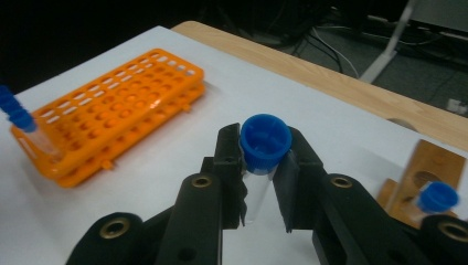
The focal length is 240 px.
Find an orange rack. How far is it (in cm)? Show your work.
Pixel: (102, 118)
Edge pixels: (32, 161), (202, 72)
Span in pixels = √((202 − 32)² + (161 − 72)²) = 192 px
Actual span ≈ 23.8 cm
Depth = focal length × actual span ÷ span in pixels = 240 × 23.8 ÷ 192 = 29.8 cm
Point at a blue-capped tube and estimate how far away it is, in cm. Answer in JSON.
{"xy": [265, 133], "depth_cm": 8.7}
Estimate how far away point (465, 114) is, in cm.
118.1
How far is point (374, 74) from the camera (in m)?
1.374
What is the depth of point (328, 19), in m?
1.896
